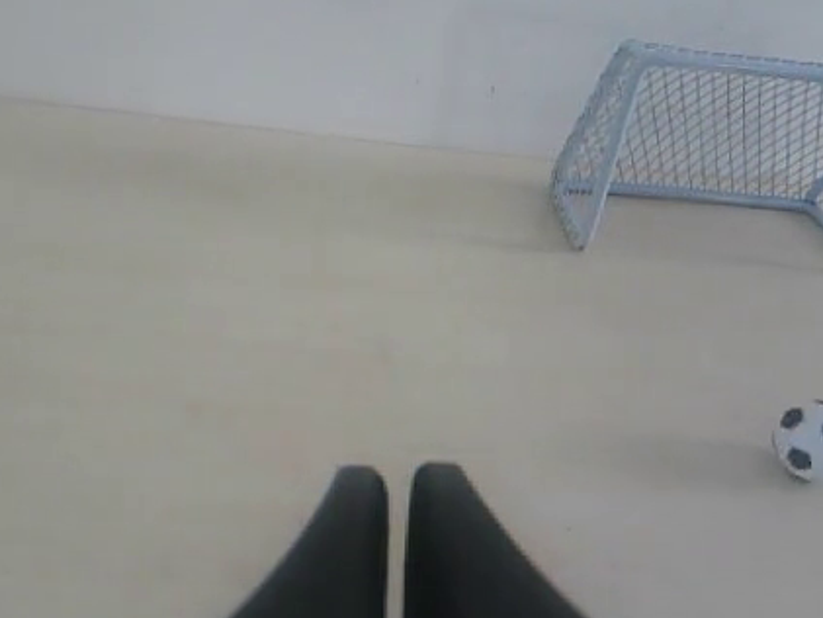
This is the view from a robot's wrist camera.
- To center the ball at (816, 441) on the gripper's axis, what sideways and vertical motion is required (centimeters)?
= right: 17.6 and down: 12.1
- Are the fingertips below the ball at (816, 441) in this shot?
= yes
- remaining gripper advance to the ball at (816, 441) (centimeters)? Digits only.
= 27.0
